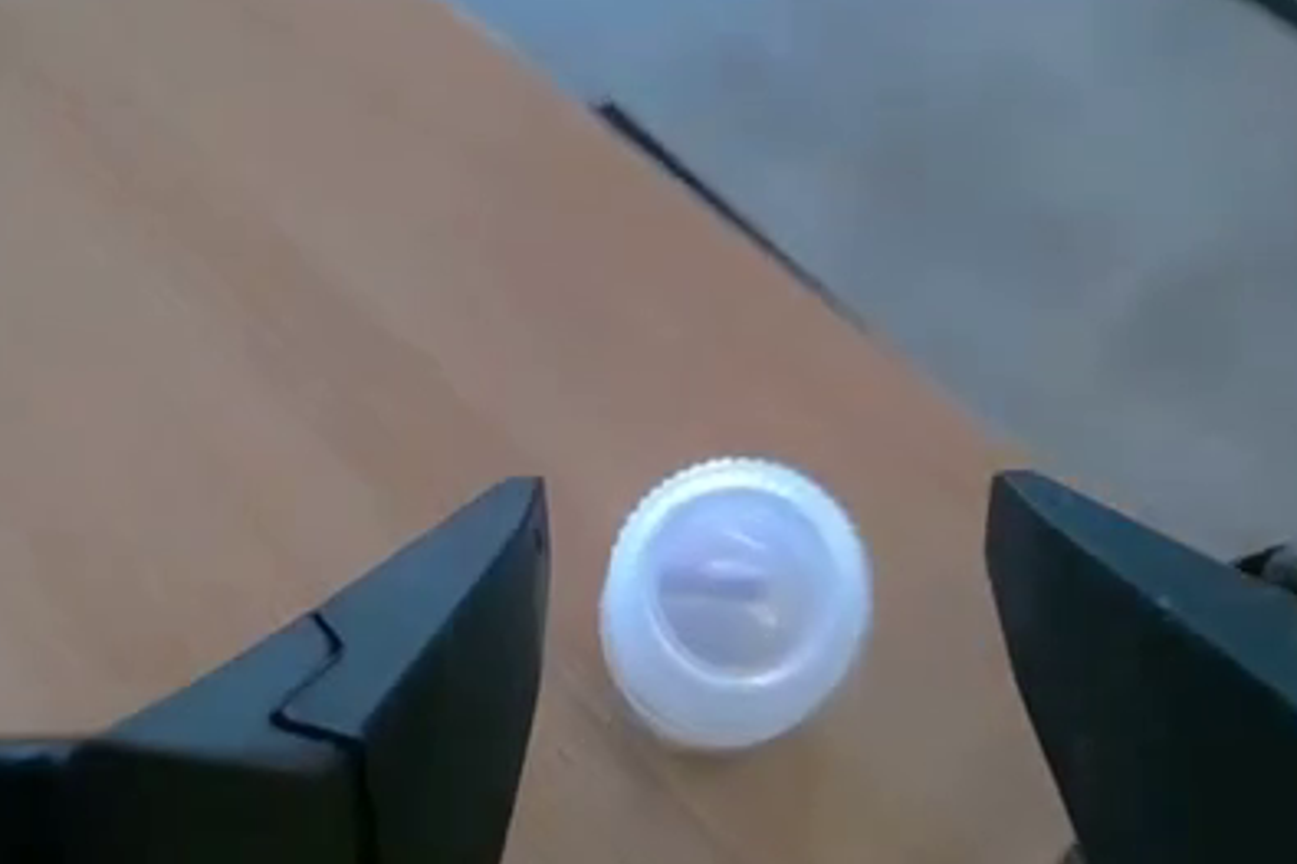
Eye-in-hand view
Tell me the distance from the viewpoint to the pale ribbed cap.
approx. 13.0 centimeters
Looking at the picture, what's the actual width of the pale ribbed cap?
approx. 3.3 centimeters
